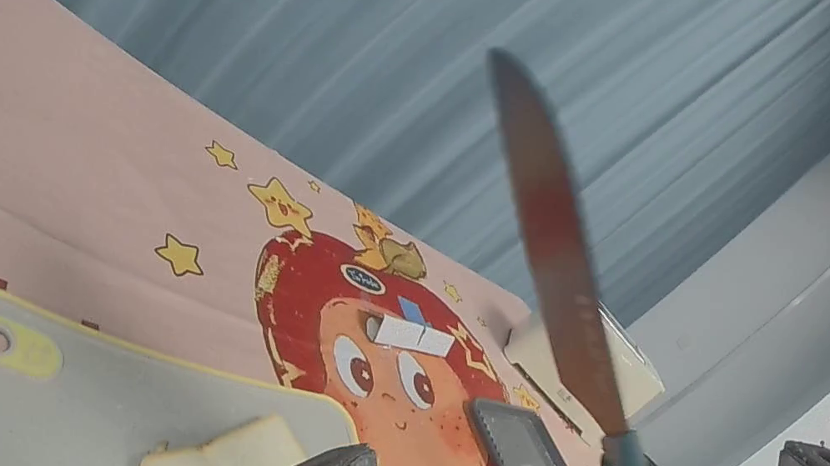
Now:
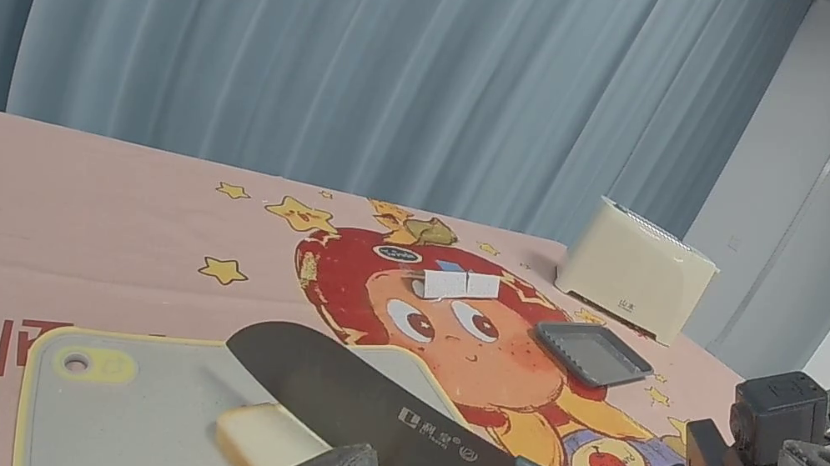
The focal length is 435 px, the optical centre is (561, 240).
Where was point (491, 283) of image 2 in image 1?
[444, 338]
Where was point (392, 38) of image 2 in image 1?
[439, 40]
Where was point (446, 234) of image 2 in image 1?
[417, 266]
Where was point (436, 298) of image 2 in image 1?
[386, 345]
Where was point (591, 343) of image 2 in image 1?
[520, 429]
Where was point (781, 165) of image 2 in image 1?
[752, 286]
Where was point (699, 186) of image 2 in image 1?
[669, 278]
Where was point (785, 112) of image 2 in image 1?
[774, 237]
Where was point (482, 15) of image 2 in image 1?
[533, 51]
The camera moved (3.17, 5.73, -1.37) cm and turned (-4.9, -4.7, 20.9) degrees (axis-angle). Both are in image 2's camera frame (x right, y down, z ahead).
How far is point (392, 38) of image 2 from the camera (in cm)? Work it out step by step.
Match in image 1: (439, 40)
Lens distortion: too large to triangulate
Depth: about 97.7 cm
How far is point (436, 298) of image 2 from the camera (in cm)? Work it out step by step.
Match in image 1: (386, 345)
Lens distortion: too large to triangulate
Depth: about 44.3 cm
